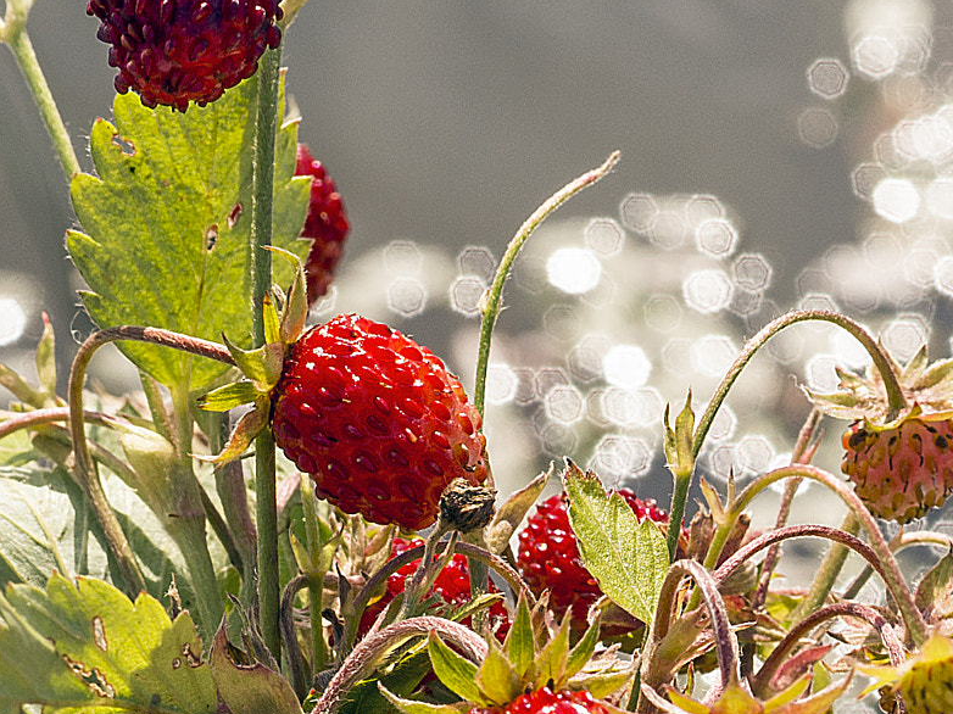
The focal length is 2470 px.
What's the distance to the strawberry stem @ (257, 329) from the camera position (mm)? 181 millimetres, roughly.
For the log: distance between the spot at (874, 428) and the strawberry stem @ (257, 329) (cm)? About 4.6 centimetres, straight-line.
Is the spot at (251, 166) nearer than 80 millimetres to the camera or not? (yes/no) No.
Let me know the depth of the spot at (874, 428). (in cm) Somewhere near 18.3 centimetres.
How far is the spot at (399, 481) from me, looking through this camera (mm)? Roughly 170 millimetres.
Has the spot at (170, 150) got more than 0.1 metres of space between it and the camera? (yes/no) Yes.
